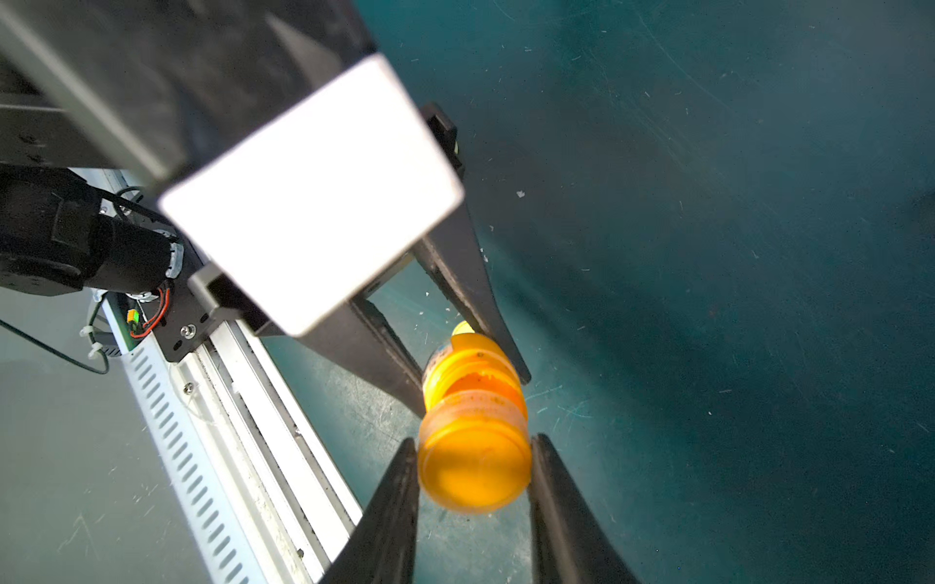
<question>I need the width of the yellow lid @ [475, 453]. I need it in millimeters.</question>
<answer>30</answer>
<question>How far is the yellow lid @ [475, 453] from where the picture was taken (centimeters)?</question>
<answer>8.7</answer>
